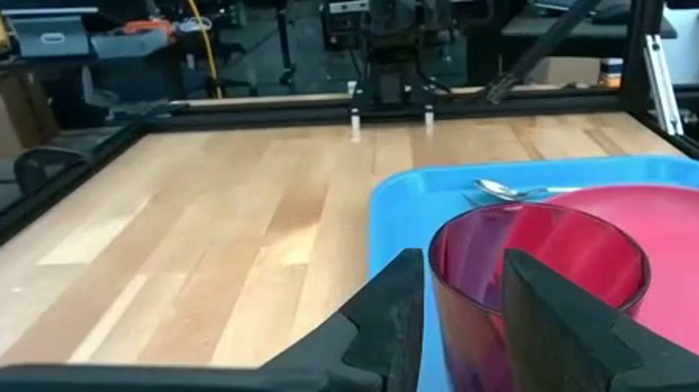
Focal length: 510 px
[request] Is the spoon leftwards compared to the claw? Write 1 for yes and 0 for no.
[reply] 0
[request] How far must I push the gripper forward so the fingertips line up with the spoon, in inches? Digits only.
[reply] 15.3
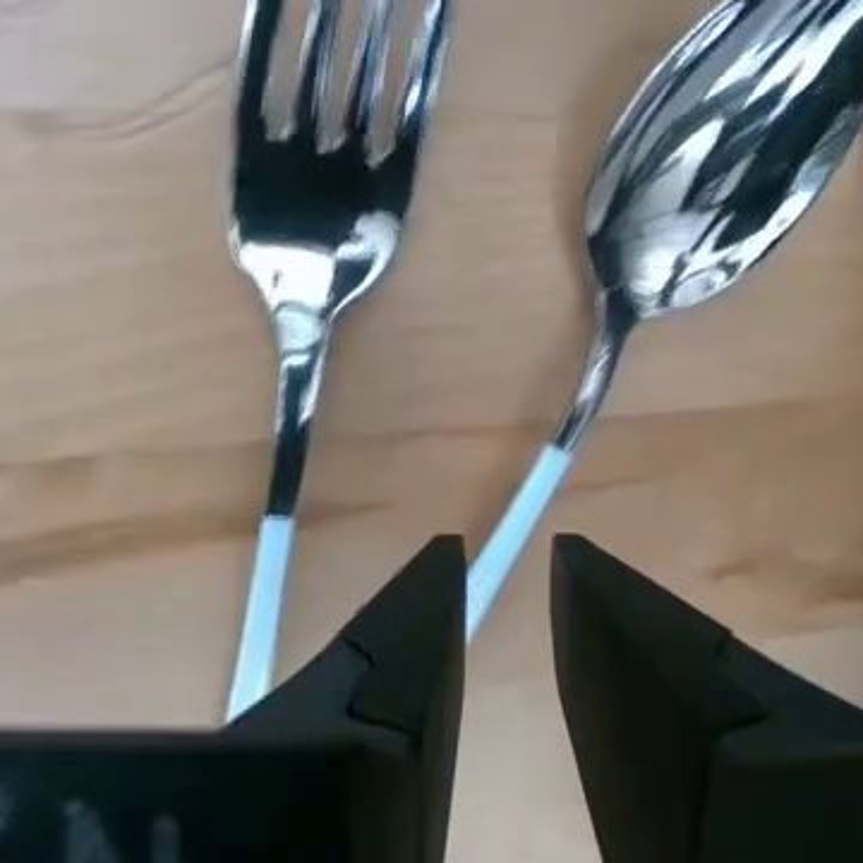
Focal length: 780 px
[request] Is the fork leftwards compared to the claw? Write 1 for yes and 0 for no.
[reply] 1
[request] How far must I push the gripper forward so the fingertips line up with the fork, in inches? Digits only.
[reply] 0.6
